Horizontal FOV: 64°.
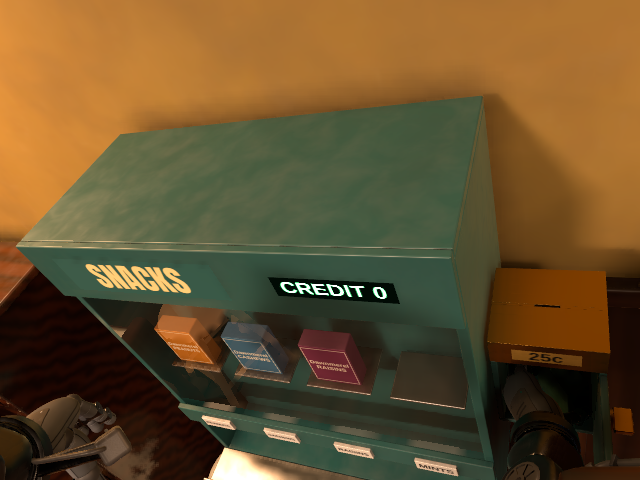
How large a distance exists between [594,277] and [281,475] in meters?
0.67

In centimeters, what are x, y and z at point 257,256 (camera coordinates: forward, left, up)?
(48.7, 6.0, -1.6)

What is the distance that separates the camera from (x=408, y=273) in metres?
0.43

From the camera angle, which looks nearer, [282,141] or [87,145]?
[282,141]

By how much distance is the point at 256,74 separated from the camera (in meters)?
0.66

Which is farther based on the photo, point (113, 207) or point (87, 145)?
point (87, 145)

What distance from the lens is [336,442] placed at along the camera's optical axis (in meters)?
0.79

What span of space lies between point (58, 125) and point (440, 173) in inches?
27.24

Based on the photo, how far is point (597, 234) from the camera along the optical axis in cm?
68.1

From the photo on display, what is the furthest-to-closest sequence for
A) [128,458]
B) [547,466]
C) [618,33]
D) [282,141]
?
[128,458] > [282,141] > [618,33] > [547,466]

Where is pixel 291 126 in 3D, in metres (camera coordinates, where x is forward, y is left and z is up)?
(0.635, 0.036, 0.142)

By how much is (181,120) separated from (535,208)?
0.52 metres

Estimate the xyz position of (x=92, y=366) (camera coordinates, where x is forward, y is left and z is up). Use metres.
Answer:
(1.226, 0.549, -0.305)

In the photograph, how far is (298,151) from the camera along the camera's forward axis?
0.59 metres

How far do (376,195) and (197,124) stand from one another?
15.20 inches

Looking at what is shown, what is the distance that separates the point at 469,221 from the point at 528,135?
19.5 centimetres

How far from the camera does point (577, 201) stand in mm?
653

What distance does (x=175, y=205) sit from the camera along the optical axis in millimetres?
588

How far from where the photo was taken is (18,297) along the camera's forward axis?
105.7cm

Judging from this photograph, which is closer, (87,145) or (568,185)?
(568,185)

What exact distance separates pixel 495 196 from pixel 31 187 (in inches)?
35.42

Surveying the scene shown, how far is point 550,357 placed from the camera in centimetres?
55.1

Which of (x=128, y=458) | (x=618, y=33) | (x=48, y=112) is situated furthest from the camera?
(x=128, y=458)
